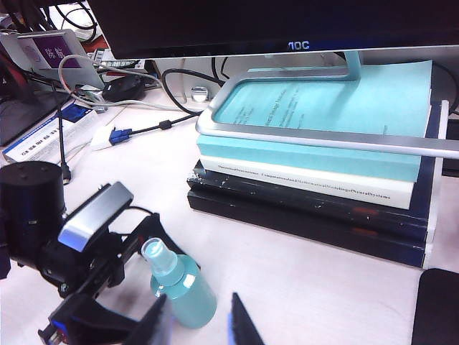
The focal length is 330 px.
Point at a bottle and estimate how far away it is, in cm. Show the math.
Pixel: (177, 278)
Opposite edges: (155, 294), (198, 269)
Apparent span = sqrt((198 - 155)**2 + (294 - 269)**2) = 50 px
Physical span ~ 4.6 cm
Distance from the camera = focal length * physical span / apparent span = 330 * 4.6 / 50 = 30.4 cm
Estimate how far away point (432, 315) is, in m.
0.30
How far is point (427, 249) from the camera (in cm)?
31.8
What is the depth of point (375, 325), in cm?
30.5
